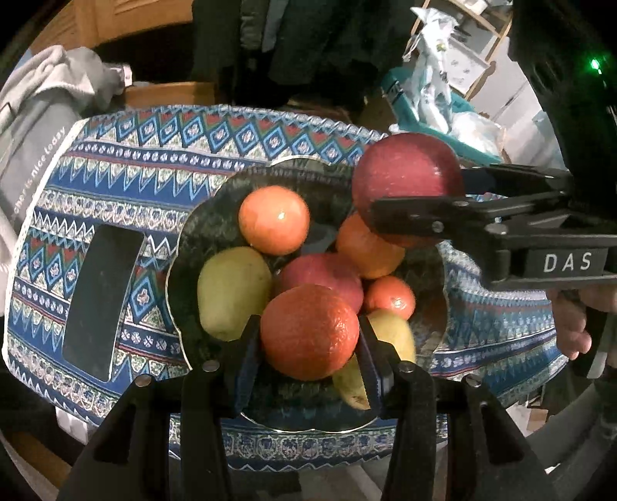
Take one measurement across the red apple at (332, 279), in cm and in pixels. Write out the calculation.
Real size ≈ 6.4 cm
Edge pixels: (283, 269), (362, 286)
Size in the image = √((362 − 283)² + (286 − 269)²) = 81 px
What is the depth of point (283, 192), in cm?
19.2
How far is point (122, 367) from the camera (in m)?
0.15
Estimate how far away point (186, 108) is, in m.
0.24
